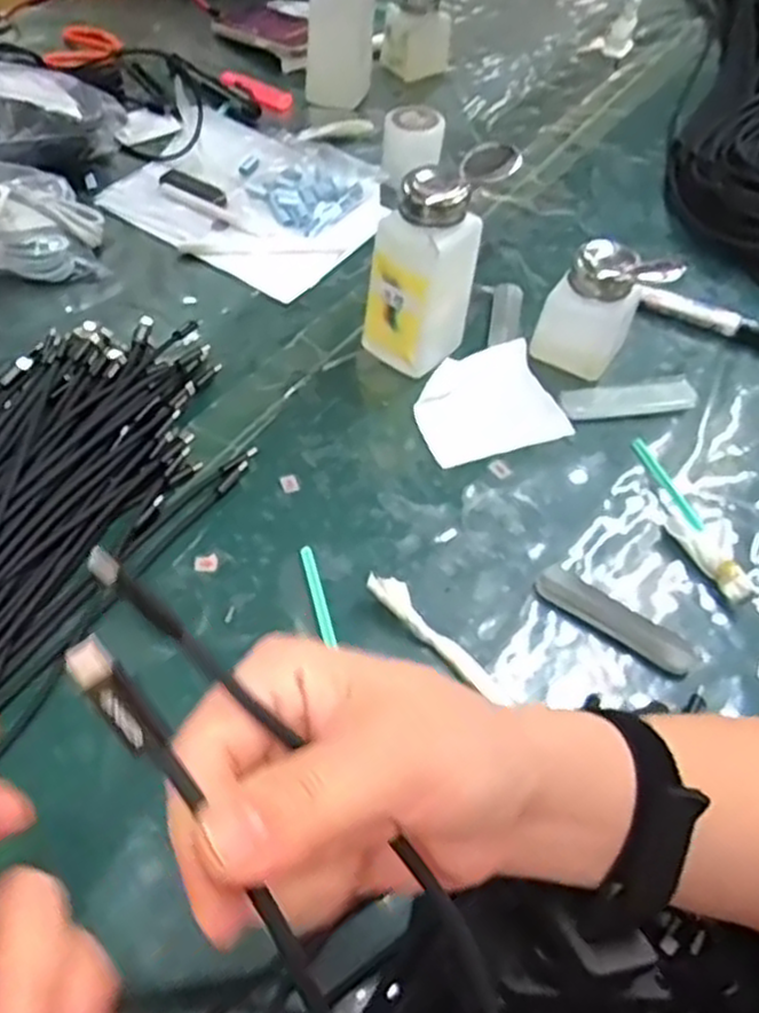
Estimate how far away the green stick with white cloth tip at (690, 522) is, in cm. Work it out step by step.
Edge pixels: (631, 446), (755, 591)
True size ≈ 11.0 cm
Size in the image = √((755 − 631)² + (591 − 446)²) = 191 px
Focal length ≈ 790 px
Depth = focal length × true size / size in the image = 790 × 11.0 / 191 = 45.5 cm
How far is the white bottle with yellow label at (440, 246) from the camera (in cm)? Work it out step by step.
Edge pixels: (489, 142), (410, 377)
True size ≈ 15.8 cm
Size in the image = √((489 − 410)² + (377 − 142)²) = 248 px
Depth = focal length × true size / size in the image = 790 × 15.8 / 248 = 50.3 cm
